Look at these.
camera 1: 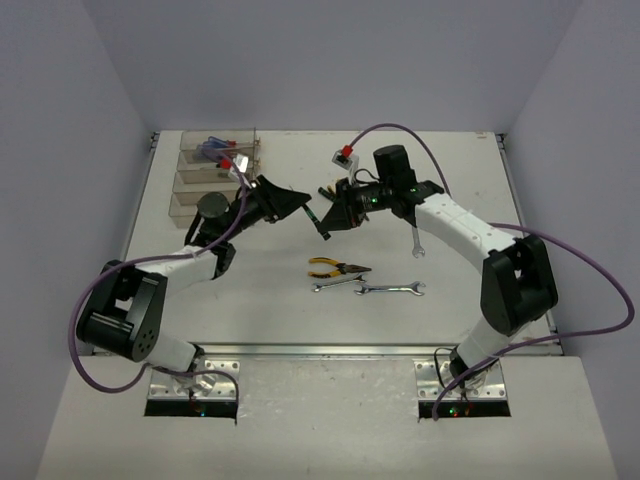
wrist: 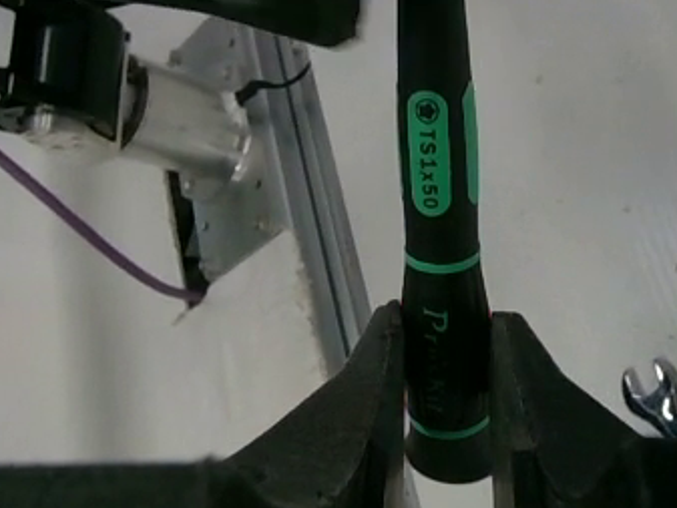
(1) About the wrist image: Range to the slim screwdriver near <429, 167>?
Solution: Approx. 4.9 inches.
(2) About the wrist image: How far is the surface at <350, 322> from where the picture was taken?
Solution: Approx. 18.1 inches.
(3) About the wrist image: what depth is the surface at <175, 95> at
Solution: Approx. 20.1 inches.
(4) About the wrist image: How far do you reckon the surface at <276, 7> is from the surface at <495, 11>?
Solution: Approx. 13.1 inches.
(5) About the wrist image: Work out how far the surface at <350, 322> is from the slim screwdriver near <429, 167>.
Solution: Approx. 13.4 inches.
